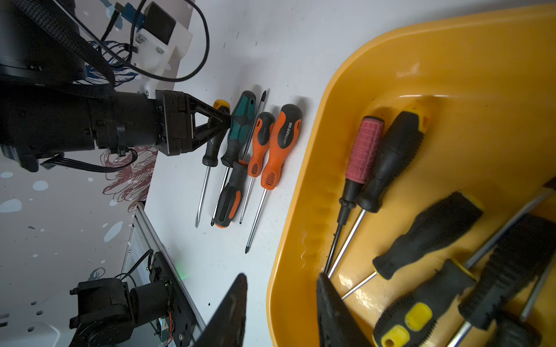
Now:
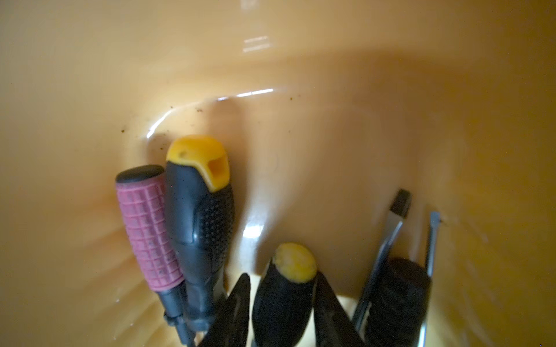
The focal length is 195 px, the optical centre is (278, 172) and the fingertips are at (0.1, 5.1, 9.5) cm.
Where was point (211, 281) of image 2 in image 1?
[387, 182]
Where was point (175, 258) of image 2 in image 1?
[372, 166]
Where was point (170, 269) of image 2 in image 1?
[365, 172]
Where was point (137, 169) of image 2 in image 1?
[375, 117]
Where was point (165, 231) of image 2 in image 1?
[375, 149]
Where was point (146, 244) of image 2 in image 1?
[364, 151]
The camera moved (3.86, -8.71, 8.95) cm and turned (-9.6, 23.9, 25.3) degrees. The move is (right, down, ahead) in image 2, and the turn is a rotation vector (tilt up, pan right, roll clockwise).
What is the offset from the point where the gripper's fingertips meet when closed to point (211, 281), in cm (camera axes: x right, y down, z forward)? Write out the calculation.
Match in image 1: (387, 182)
Lens distortion: small
With the camera's turn undone = (387, 182) rotated by (9.6, -23.9, -25.3) degrees = (287, 124)
Shift in y = 124 - 281 = -157 px
Pixels from centre = 124 - 172 = -48 px
Depth = (focal length * move down - pixels from centre * move ahead) / shift = (195 * (-8.71) - (-48) * 8.95) / (-157) = (-1698.45 - (-429.6)) / (-157) = -1268.85 / (-157) = 8.1 cm
Right of the camera: about -2.8 cm
Down from the camera: about 4.3 cm
From the fingertips = (right, down, depth) - fingertips = (-2.8, 4.3, 8.1) - (0.1, 5.1, 9.5) = (-2.9, -0.8, -1.4) cm
Would closing now pinch that exact spot? maybe
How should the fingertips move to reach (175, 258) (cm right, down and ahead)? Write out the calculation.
Match in image 1: (372, 166)
Lens distortion: small
With the camera's turn undone = (372, 166) rotated by (9.6, -23.9, -25.3) degrees = (270, 115)
Shift in y = 115 - 258 = -143 px
Pixels from centre = 115 - 172 = -57 px
Depth = (focal length * move down - pixels from centre * move ahead) / shift = (195 * (-8.71) - (-57) * 8.95) / (-143) = (-1698.45 - (-510.15)) / (-143) = -1188.3 / (-143) = 8.3 cm
Right of the camera: about -4.4 cm
Down from the camera: about 3.5 cm
From the fingertips = (right, down, depth) - fingertips = (-4.4, 3.5, 8.3) - (0.1, 5.1, 9.5) = (-4.5, -1.6, -1.2) cm
Would closing now pinch that exact spot? no
